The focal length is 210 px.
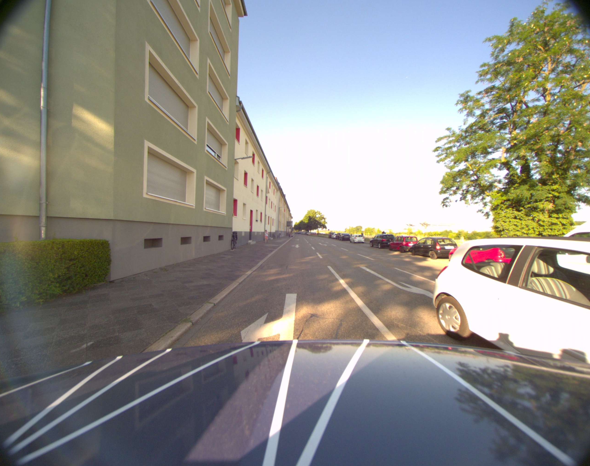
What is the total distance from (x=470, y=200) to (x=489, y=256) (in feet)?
69.5

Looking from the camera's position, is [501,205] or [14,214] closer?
[14,214]

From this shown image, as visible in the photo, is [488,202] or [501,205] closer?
[501,205]

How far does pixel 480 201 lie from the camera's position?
687 inches

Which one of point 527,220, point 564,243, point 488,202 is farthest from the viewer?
point 488,202

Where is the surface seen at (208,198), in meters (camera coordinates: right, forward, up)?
(-4.84, 11.72, 1.91)

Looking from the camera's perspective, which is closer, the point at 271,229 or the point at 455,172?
the point at 455,172

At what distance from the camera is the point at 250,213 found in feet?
70.2

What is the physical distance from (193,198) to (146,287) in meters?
4.82

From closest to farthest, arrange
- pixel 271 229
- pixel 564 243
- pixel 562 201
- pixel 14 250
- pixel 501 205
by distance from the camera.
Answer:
pixel 14 250 → pixel 564 243 → pixel 562 201 → pixel 501 205 → pixel 271 229

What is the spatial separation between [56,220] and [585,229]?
14151 mm

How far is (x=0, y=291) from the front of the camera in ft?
10.7

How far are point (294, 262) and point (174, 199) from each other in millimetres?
6220

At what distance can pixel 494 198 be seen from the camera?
1529 centimetres

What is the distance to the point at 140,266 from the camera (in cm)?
642

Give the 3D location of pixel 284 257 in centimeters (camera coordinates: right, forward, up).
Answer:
(-66, 1315, -156)

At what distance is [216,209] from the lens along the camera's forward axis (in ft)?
42.0

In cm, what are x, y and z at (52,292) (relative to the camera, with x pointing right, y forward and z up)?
(-466, 403, -114)

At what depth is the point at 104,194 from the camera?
17.1 feet

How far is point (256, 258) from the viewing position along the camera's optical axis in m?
12.3

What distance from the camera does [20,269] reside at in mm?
3455

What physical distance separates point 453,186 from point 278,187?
30189mm

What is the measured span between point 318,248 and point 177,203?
45.6 ft
